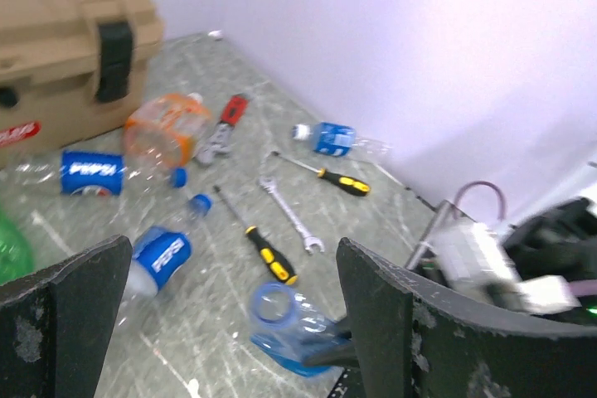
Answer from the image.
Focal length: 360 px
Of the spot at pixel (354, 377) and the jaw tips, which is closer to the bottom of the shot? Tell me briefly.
The spot at pixel (354, 377) is closer to the bottom edge than the jaw tips.
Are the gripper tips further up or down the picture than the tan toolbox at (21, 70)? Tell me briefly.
In the picture, the gripper tips appear further down.
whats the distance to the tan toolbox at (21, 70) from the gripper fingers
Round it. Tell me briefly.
That's about 35 centimeters.
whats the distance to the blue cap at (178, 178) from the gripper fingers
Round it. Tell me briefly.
That's about 41 centimeters.
